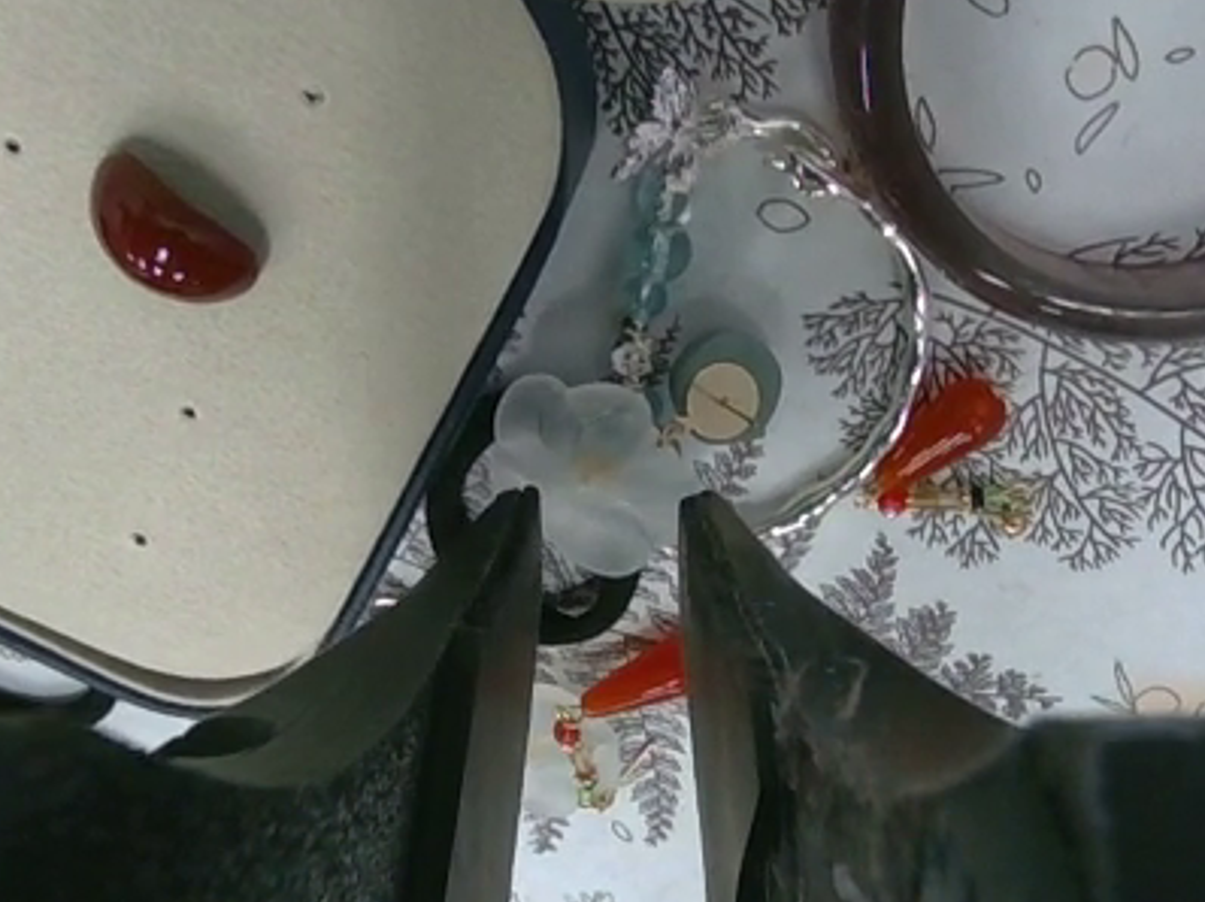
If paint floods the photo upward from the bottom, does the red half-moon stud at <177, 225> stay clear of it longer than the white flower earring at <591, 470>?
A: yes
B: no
A
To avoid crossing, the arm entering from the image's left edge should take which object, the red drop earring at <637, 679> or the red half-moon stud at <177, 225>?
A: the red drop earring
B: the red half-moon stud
B
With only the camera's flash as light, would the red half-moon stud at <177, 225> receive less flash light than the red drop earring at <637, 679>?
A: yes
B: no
B
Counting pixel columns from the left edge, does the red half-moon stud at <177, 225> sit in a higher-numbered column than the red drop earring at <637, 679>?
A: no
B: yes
A
